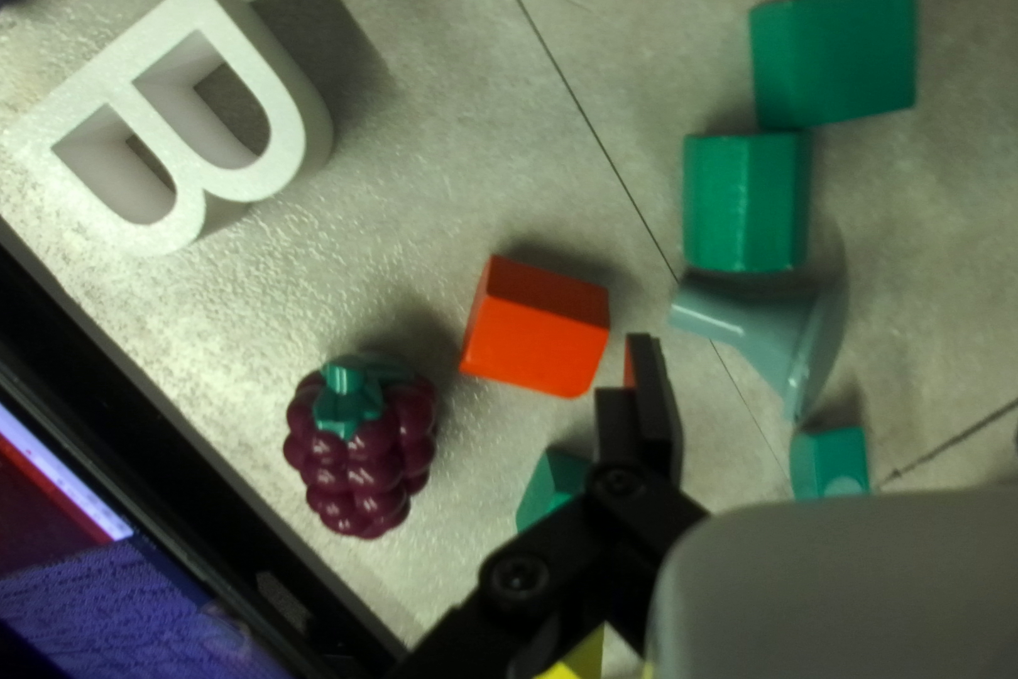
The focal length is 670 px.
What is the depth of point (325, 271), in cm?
22.4
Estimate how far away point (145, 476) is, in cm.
22.4
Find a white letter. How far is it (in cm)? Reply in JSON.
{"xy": [175, 119], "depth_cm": 17.4}
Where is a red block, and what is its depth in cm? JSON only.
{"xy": [535, 330], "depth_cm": 20.3}
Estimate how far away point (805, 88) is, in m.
0.201
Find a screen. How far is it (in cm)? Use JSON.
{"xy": [93, 590], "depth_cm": 26.4}
